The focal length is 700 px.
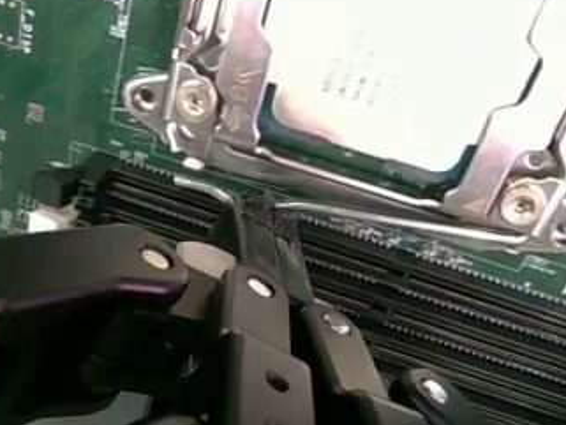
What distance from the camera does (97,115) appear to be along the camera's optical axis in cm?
15.8

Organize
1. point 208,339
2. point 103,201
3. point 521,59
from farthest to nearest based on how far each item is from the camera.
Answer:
point 103,201
point 521,59
point 208,339

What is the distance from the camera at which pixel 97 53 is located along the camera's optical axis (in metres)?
0.152

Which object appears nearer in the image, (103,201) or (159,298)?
(159,298)

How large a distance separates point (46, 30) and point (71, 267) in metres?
0.074

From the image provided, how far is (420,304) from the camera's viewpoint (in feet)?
0.538

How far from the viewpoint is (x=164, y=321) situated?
10.8 centimetres

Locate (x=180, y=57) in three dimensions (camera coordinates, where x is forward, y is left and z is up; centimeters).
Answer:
(14.4, 2.1, 3.1)

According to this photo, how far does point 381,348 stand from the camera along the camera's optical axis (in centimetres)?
17.1

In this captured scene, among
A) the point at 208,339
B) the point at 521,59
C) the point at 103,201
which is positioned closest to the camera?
the point at 208,339

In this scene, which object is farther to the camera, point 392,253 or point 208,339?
point 392,253

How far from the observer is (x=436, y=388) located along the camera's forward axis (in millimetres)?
123

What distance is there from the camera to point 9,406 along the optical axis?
0.312ft

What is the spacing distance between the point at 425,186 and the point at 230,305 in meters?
0.058

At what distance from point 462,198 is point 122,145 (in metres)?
0.075

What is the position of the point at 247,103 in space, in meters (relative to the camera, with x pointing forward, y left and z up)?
(0.144, 0.007, 0.022)

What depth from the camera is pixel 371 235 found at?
0.161 m

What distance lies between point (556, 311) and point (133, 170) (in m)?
0.100

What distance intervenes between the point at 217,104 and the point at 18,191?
0.060 meters

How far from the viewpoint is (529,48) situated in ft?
0.437

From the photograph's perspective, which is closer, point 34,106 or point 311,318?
point 311,318

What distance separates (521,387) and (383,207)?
2.25 inches

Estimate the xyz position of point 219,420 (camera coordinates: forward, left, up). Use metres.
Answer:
(0.084, 0.008, -0.026)
